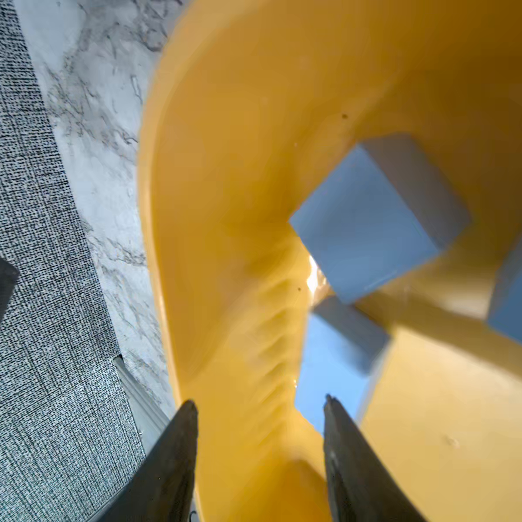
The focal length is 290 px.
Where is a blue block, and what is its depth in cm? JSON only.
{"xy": [346, 341], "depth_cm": 10.5}
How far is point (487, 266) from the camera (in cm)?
8.3
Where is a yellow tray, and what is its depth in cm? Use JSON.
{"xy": [520, 85], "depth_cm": 6.7}
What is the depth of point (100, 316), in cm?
49.4
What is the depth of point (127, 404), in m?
0.578
